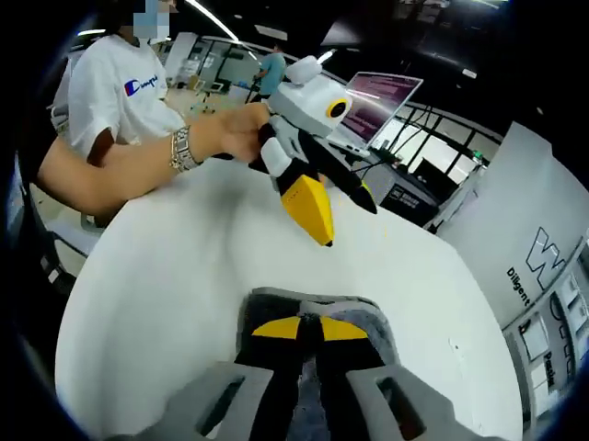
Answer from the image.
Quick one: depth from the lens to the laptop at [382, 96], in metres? Its depth is about 0.389 metres.
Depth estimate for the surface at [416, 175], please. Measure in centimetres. It's about 322.9 centimetres away.
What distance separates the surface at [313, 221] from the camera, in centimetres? Roughly 13.5 centimetres from the viewpoint.
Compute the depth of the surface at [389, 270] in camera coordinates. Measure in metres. Maybe 0.341 metres.
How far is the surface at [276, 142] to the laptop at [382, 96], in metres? That's roughly 0.433 metres.
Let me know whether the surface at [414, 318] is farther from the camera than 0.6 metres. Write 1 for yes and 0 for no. 0
